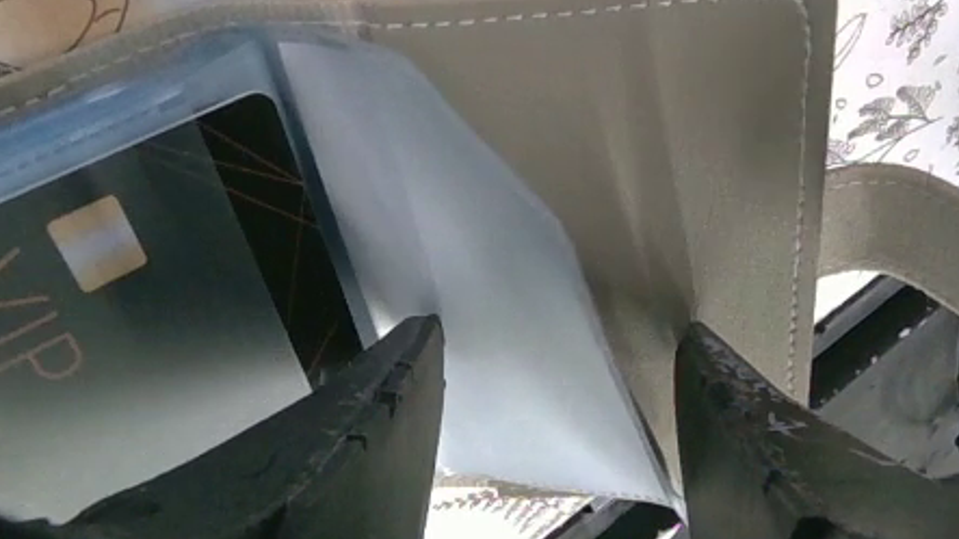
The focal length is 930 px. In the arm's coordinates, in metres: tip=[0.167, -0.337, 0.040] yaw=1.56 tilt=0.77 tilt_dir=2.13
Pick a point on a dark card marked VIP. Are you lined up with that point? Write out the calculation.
Dark card marked VIP: pixel (79, 299)
Going straight down, the gripper lands at: (553, 339)
Error right in the image ≈ -0.060 m
Error up in the image ≈ 0.017 m
Image right, in the arm's axes = (cos(yaw), sin(yaw)) = (cos(1.56), sin(1.56)) = (0.011, 1.000)
Image up, in the arm's axes = (-sin(yaw), cos(yaw)) = (-1.000, 0.011)
Move = error right × image right + error up × image up = -0.060 × (0.011, 1.000) + 0.017 × (-1.000, 0.011) = (-0.018, -0.060) m
New position = tip + move = (0.167, -0.337) + (-0.018, -0.060) = (0.149, -0.397) m
Length of the move = √((-0.018)² + (-0.060)²) = 0.063 m
Lined up (within 0.02 m)? 0.063 ≥ 0.02, so no
